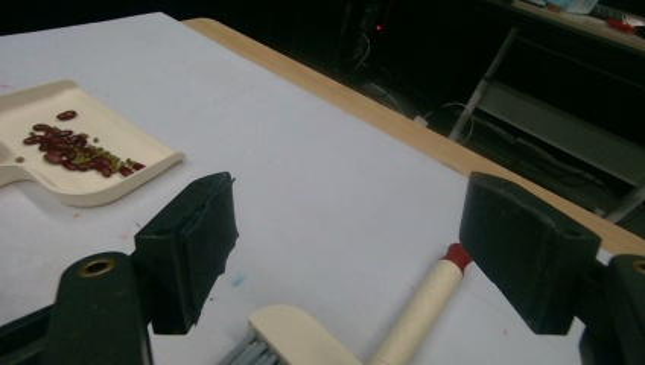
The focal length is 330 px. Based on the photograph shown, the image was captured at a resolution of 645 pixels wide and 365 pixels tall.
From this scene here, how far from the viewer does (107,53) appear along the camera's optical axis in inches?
17.29

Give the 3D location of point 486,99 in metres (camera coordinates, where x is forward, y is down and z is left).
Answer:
(1.519, -0.381, -0.757)

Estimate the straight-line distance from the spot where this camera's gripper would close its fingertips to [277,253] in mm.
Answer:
170

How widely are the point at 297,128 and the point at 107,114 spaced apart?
20.4 centimetres

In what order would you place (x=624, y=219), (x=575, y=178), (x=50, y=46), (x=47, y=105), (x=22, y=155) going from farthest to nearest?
(x=575, y=178) > (x=624, y=219) > (x=50, y=46) > (x=47, y=105) > (x=22, y=155)

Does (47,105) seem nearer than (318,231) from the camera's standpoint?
No

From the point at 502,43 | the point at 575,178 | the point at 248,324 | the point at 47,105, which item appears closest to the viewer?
the point at 248,324

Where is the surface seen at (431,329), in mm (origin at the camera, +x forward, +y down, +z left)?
(245, 110, -81)

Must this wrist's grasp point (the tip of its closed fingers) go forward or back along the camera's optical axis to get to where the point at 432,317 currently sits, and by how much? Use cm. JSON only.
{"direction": "forward", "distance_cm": 12.3}

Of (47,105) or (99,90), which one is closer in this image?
(47,105)

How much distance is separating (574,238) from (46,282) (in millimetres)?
283

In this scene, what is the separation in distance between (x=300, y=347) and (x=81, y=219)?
0.196 m

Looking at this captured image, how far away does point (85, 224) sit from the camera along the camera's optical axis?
0.253 meters

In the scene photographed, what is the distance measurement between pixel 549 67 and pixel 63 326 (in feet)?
5.467

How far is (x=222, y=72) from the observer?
0.463 m

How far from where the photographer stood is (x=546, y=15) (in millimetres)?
881

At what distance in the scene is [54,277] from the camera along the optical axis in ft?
0.721

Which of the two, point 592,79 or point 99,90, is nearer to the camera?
point 99,90

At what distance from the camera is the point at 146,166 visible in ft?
0.934

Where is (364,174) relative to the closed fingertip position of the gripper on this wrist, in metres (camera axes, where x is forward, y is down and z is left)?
(0.248, -0.015, -0.037)

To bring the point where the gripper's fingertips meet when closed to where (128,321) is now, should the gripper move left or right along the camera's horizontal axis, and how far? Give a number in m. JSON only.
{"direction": "left", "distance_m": 0.039}

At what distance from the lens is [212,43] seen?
520 millimetres

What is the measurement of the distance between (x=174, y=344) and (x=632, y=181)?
1801 mm

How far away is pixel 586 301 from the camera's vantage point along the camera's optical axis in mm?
65

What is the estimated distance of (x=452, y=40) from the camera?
154.1 centimetres

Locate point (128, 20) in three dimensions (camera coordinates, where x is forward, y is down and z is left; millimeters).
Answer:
(523, -258, 308)

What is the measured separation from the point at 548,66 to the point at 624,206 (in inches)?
25.15
